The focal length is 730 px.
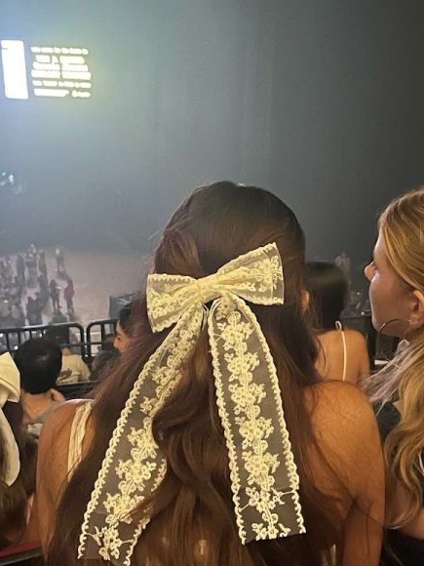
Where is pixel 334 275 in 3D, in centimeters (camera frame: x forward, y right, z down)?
(259, 43, -3)

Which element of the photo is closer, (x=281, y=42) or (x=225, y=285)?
(x=225, y=285)

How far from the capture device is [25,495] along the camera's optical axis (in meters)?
1.66

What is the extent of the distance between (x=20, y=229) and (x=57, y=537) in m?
5.67

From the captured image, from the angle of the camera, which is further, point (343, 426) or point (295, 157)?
point (295, 157)

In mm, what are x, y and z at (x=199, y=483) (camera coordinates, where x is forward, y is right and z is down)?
(971, -16, 257)

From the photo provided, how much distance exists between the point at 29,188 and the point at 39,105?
2.53 ft

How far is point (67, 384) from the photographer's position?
4263 millimetres

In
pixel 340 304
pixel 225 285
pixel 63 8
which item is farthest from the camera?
pixel 63 8

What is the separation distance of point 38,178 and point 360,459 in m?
5.52

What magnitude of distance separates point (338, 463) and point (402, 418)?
22 cm

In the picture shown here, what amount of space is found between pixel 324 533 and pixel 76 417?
15.3 inches

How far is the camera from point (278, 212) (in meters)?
1.08

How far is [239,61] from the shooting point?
581cm

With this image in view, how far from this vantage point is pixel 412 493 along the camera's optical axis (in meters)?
1.15

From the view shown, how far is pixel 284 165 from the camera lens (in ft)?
20.3

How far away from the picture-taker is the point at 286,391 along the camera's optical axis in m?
1.02

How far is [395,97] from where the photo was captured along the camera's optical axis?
19.2ft

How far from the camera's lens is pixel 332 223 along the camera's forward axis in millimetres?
6411

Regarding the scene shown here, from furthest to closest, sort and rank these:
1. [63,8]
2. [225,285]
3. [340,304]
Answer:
[63,8]
[340,304]
[225,285]

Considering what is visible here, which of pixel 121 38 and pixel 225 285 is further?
pixel 121 38

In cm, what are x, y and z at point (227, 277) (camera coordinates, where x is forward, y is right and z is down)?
(99, 2, -1)

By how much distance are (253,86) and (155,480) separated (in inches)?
208
